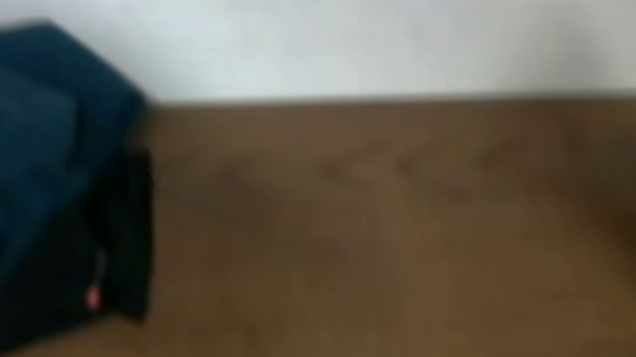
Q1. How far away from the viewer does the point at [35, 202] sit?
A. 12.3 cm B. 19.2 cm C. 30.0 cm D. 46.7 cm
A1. D

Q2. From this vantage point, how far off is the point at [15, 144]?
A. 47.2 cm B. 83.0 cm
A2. A

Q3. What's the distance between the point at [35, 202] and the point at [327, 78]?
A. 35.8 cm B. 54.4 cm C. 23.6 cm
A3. A

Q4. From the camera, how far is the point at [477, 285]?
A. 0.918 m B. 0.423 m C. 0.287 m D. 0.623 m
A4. D

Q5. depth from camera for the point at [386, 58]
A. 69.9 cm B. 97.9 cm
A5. A

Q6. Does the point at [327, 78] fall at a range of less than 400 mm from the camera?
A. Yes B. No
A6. B

